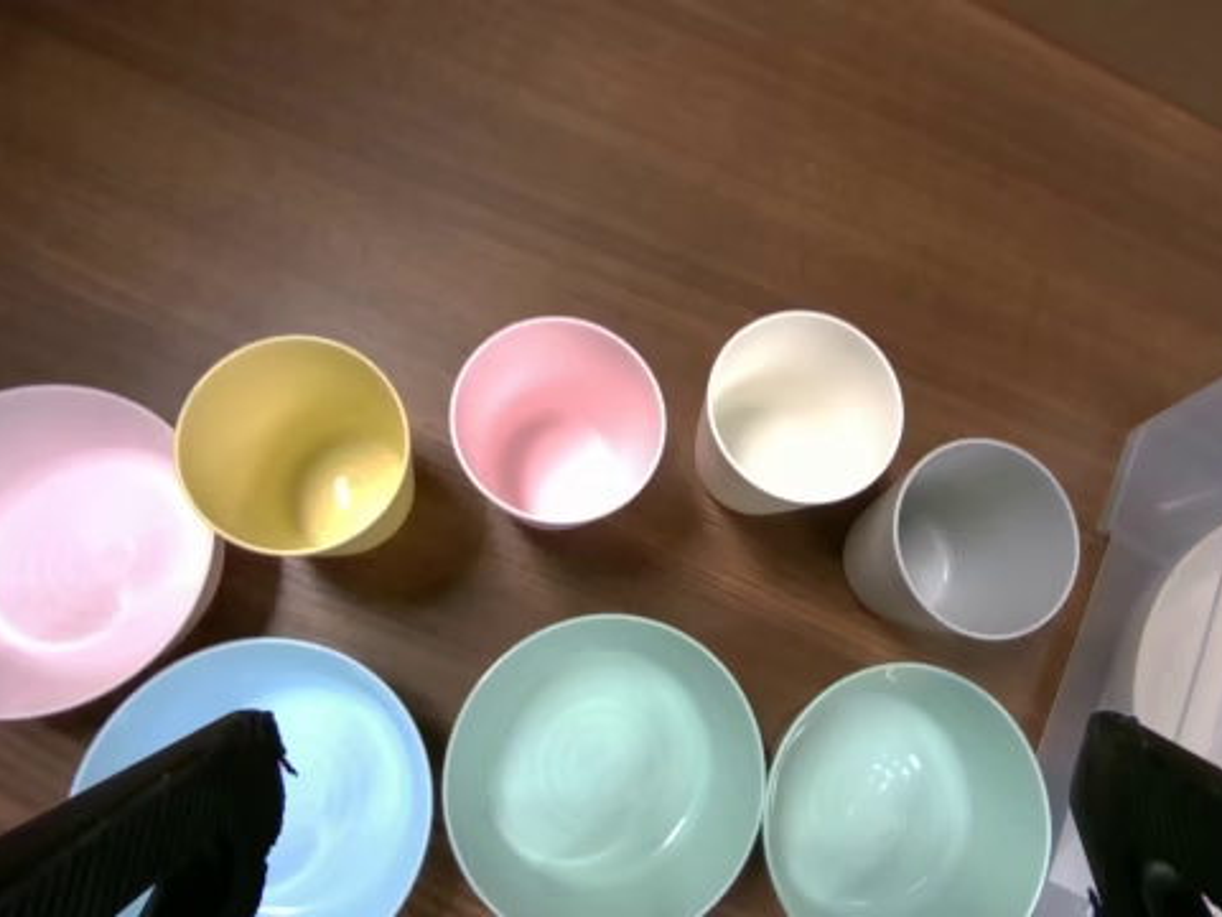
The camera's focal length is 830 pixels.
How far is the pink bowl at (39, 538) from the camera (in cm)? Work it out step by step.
True size ≈ 12.7 cm
Edges: (44, 385), (44, 714)
Apparent size = 714 − 385 = 329 px
Distance = focal length × true size / apparent size = 830 × 12.7 / 329 = 32.0 cm
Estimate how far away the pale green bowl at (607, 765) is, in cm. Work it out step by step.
True size ≈ 12.2 cm
Edges: (446, 765), (765, 765)
Apparent size = 765 − 446 = 319 px
Distance = focal length × true size / apparent size = 830 × 12.2 / 319 = 31.7 cm
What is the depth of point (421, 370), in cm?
37.6
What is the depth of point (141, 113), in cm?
38.5
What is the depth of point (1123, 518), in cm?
40.4
